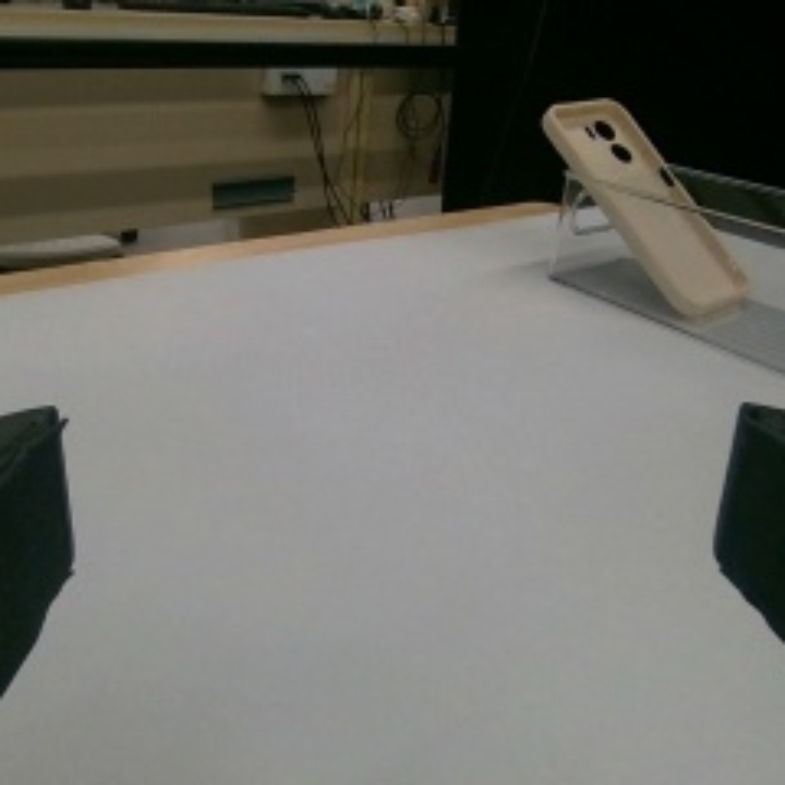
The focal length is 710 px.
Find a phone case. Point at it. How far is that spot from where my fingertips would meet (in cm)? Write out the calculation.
Where the fingertips would meet: at (375, 439), depth: about 11.4 cm
Phone case: at (596, 135), depth: about 50.2 cm
Ahead = object depth - fingertip depth = 50.2 - 11.4 = 38.8 cm
Right of the fingertips: about 19.0 cm
Down from the fingertips: about -19.0 cm
Straight-line distance = sqrt(ahead^2 + right^2 + down^2) = sqrt(38.8^2 + 19.0^2 + (-19.0)^2) = 47.2 cm
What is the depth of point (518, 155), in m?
1.46
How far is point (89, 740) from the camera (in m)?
0.18
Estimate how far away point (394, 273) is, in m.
0.49
